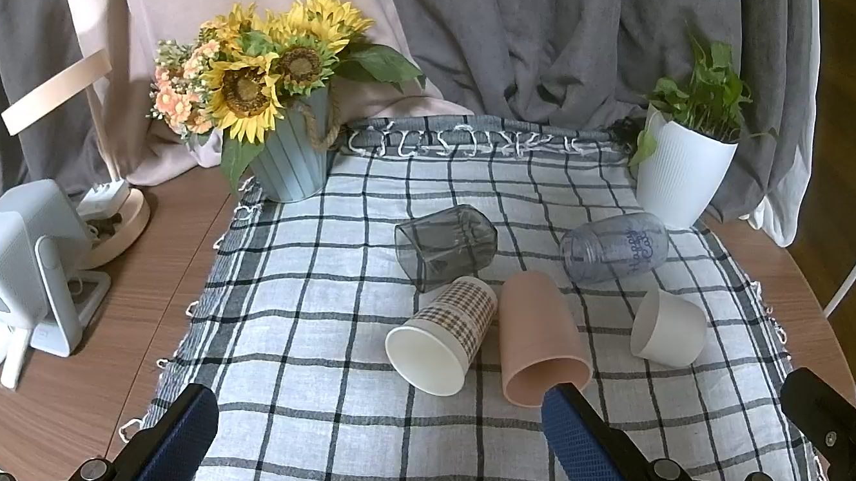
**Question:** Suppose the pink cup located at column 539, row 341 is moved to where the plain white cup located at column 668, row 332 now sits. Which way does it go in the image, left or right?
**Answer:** Right

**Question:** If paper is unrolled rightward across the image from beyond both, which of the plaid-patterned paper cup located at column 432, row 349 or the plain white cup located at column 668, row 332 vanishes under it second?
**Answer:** The plain white cup

